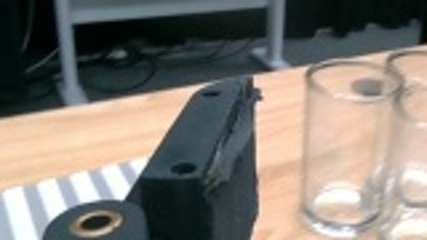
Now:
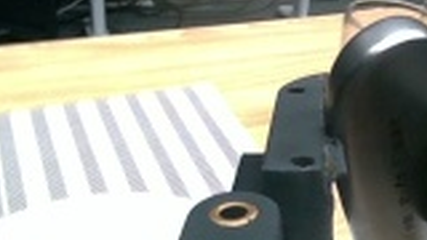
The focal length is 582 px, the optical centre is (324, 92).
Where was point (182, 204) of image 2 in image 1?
out of view
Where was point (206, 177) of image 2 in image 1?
out of view
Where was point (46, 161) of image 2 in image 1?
out of view
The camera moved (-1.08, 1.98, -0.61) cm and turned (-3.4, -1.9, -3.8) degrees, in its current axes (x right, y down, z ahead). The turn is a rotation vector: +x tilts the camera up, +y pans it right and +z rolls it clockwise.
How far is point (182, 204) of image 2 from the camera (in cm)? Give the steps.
Match in image 1: out of view, so can't triangulate
Estimated depth: about 33.2 cm
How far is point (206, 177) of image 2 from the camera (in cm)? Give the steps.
Match in image 1: out of view, so can't triangulate
Estimated depth: about 38.3 cm
